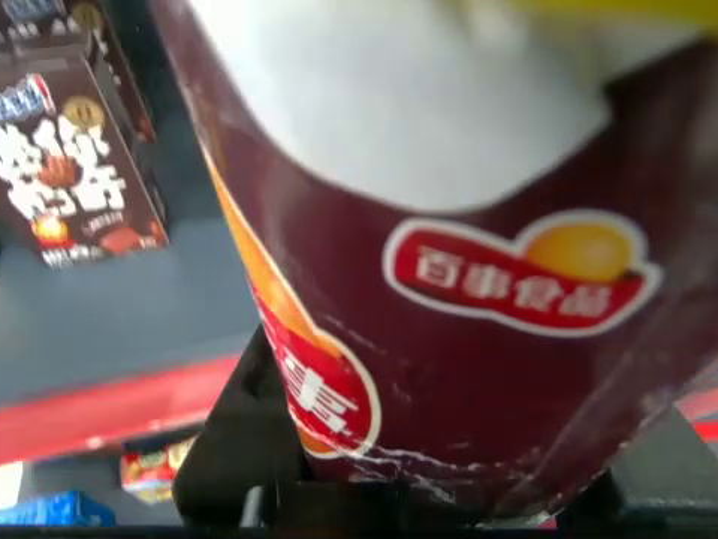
Operator: Could you estimate how far the spot at (216, 436) is from the camera?
A: 15.9 centimetres B: 11.1 centimetres C: 7.7 centimetres
Robot: C: 7.7 centimetres
Operator: Give me the direct distance from the chocolate biscuit box at (56, 151) to the spot at (216, 436).
A: 20.8 centimetres B: 29.5 centimetres C: 41.8 centimetres
Robot: B: 29.5 centimetres
Operator: Which is the far one, the spot at (41, 113) or the spot at (83, 334)?
A: the spot at (41, 113) B: the spot at (83, 334)
Robot: B: the spot at (83, 334)
Operator: ok so the spot at (29, 384) and the spot at (130, 255), which one is further away from the camera in this shot
A: the spot at (130, 255) B: the spot at (29, 384)
Robot: A: the spot at (130, 255)
Operator: How far into the scene is the chocolate biscuit box at (56, 151), counting from the camera?
A: 14.2 centimetres B: 30.6 centimetres
Robot: B: 30.6 centimetres
Operator: Less than 10 centimetres from the camera: is that where the spot at (117, 378) is?
A: No B: Yes
Robot: A: No
Operator: Guess how far the spot at (228, 292) is from the lens.
A: 64.7 centimetres B: 35.8 centimetres C: 11.0 centimetres D: 19.8 centimetres
Robot: B: 35.8 centimetres
